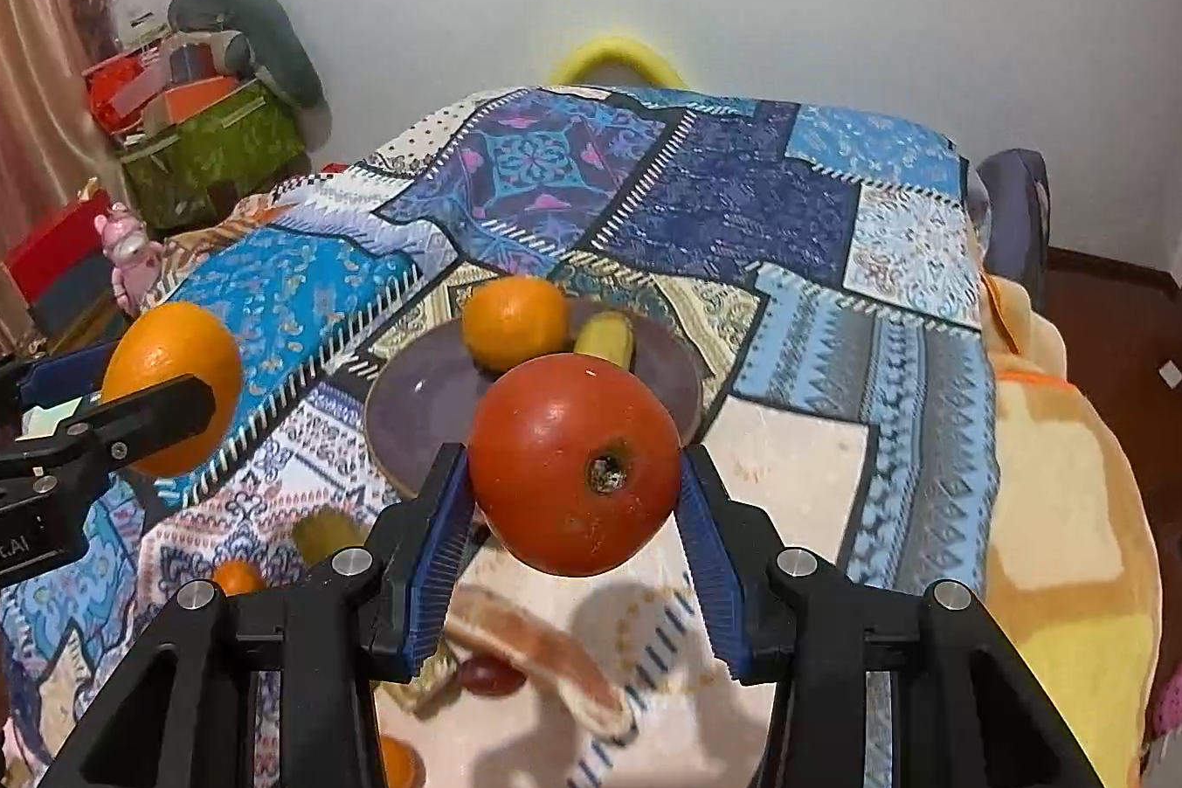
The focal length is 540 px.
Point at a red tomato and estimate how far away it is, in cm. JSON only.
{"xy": [572, 445], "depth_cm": 9.9}
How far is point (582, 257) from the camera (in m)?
0.443
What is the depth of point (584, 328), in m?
0.328
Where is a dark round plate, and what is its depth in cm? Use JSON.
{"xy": [421, 403], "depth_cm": 31.8}
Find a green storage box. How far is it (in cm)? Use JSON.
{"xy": [242, 138], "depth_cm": 126.6}
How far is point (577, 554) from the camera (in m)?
0.100
